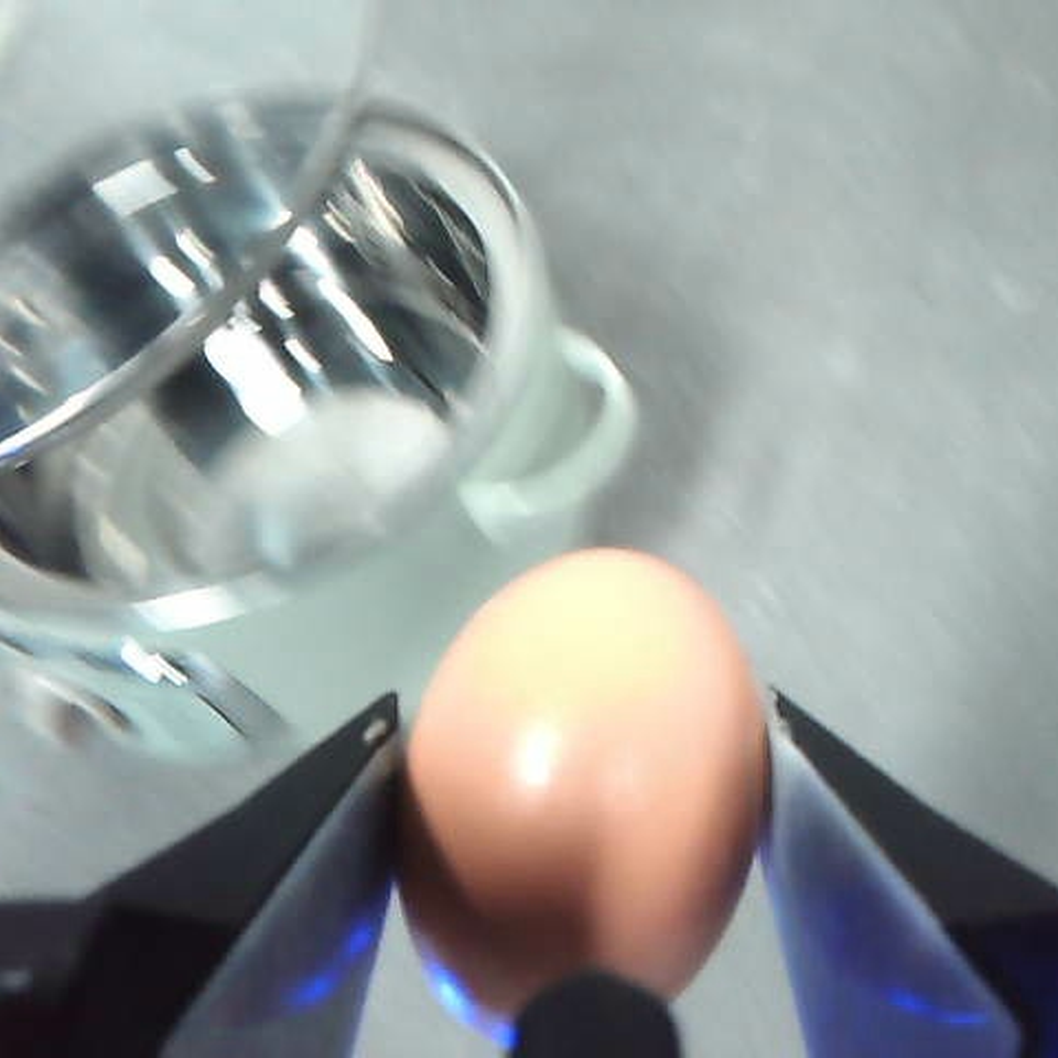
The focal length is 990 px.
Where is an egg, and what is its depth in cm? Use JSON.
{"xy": [585, 803], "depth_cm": 9.9}
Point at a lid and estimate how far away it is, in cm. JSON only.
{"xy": [16, 93], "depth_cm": 70.1}
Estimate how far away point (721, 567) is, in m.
0.43
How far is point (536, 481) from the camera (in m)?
0.33
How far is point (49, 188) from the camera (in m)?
0.40
